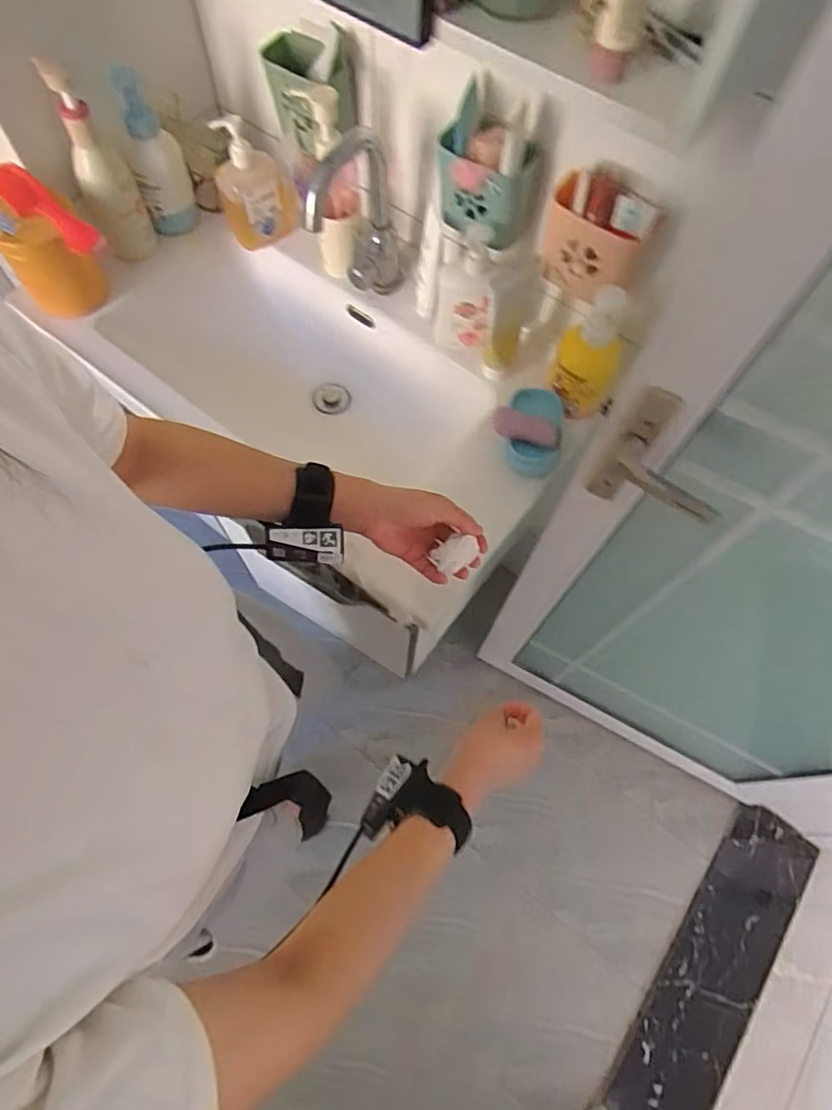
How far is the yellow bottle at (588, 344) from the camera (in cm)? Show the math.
Edge pixels: (609, 286), (571, 418)
Real size ~ 17.7 cm
Size in the image = sqrt((609 - 571)**2 + (418 - 286)**2) = 137 px
Focal length ~ 580 px
Depth = focal length * real size / size in the image = 580 * 17.7 / 137 = 74.9 cm
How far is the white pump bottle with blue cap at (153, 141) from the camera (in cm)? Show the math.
Edge pixels: (123, 66), (180, 235)
Real size ~ 26.4 cm
Size in the image = sqrt((180 - 123)**2 + (235 - 66)**2) = 178 px
Depth = focal length * real size / size in the image = 580 * 26.4 / 178 = 86.0 cm
